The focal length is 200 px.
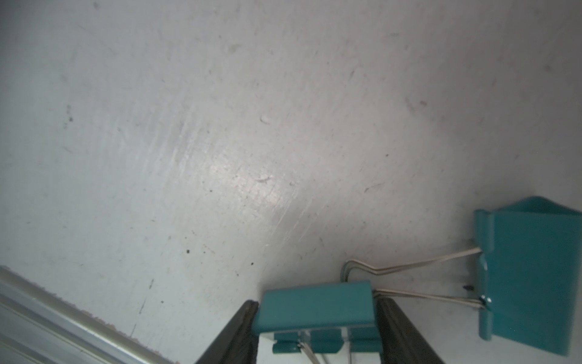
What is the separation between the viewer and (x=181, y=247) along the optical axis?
3.72 inches

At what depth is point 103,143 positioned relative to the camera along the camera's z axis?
0.09m

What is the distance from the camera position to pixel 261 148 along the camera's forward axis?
0.264 feet

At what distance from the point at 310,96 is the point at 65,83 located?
0.10 meters

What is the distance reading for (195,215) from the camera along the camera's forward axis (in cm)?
9.0

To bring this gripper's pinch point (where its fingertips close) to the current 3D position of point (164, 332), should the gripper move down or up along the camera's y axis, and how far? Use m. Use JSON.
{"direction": "down", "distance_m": 0.021}

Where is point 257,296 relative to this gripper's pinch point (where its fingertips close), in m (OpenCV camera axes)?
(-0.024, -0.003, 0.002)

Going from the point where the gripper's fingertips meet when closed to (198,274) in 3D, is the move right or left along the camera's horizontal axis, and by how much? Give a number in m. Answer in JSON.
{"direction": "left", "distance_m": 0.052}

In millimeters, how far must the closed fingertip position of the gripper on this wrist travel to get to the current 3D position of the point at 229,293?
38

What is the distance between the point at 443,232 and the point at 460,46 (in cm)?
6.2

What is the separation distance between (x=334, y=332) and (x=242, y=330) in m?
0.03

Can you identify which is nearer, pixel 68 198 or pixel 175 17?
pixel 175 17

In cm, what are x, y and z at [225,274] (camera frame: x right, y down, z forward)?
(-3.4, 3.8, 9.6)

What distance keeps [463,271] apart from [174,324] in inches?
5.42

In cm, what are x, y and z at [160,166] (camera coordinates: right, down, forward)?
(-5.8, -0.8, 8.6)

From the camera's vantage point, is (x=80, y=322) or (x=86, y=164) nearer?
(x=86, y=164)

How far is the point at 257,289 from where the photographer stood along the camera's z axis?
96mm

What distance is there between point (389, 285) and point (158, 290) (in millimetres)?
110

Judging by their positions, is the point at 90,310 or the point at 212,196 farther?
the point at 90,310

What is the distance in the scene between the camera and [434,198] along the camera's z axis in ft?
0.26

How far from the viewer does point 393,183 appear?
0.258 feet

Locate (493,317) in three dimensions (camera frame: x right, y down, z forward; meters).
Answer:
(0.072, 0.045, 0.075)

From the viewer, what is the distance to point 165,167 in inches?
3.39

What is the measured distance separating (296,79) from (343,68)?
1.7 centimetres

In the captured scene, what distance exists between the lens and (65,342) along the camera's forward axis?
114mm
